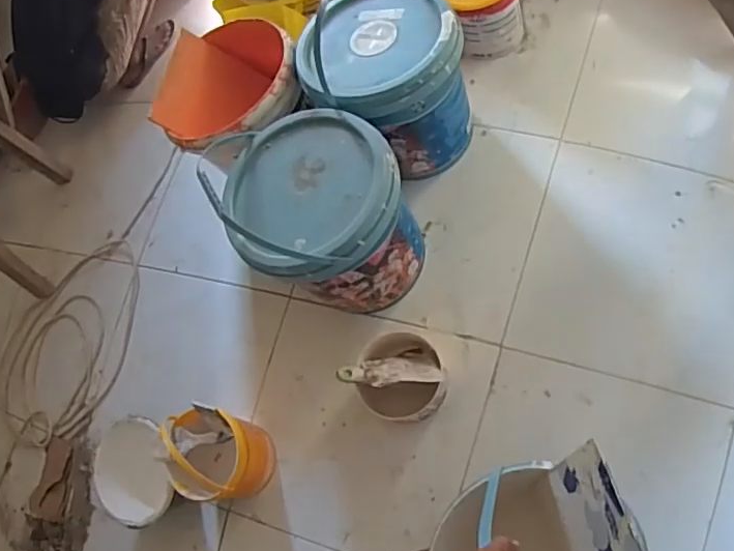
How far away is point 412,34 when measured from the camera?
46.67 inches

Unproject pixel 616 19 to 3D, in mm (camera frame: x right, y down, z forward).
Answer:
(604, -707, 1497)

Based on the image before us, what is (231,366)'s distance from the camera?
1.497 metres

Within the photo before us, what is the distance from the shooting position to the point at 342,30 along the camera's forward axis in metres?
1.253

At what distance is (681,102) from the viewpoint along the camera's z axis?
1.388m

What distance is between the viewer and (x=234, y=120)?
1247 mm

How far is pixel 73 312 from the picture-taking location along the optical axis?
1.813m

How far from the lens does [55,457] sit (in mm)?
1658

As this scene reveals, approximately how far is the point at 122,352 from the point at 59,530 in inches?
21.19

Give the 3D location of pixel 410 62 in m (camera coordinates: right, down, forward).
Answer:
(0.066, -0.402, 1.152)

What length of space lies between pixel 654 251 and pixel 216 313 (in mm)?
1042

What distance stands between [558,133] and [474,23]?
339mm

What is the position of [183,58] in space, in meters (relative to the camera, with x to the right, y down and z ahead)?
(-0.416, -0.492, 1.323)

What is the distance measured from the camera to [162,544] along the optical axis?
1.441 m

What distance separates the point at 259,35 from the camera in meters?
1.283
